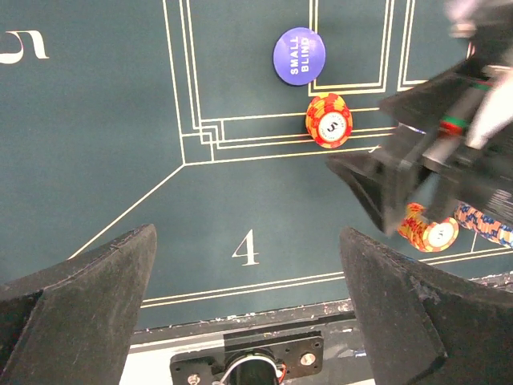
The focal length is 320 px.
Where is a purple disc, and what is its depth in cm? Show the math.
Position in the image: (300, 51)
Edges: (273, 56), (325, 56)
Size in the image = 325 - 273 = 52 px
Real size ~ 4.7 cm
Depth = focal length * real size / size in the image = 320 * 4.7 / 52 = 28.9 cm
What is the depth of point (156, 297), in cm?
34.9
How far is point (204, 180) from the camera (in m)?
0.311
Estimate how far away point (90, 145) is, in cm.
28.2
